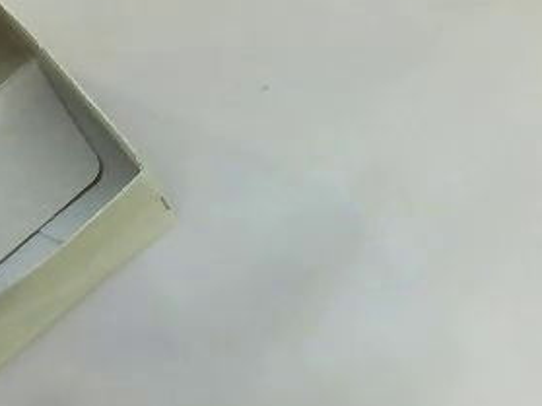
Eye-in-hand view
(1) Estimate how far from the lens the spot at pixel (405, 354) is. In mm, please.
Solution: approx. 241 mm
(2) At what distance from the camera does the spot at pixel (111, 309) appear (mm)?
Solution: approx. 239 mm
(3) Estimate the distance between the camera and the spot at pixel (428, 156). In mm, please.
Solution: approx. 254 mm
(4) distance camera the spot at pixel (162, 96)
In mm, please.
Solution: approx. 253 mm
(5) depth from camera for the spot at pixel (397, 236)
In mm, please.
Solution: approx. 249 mm
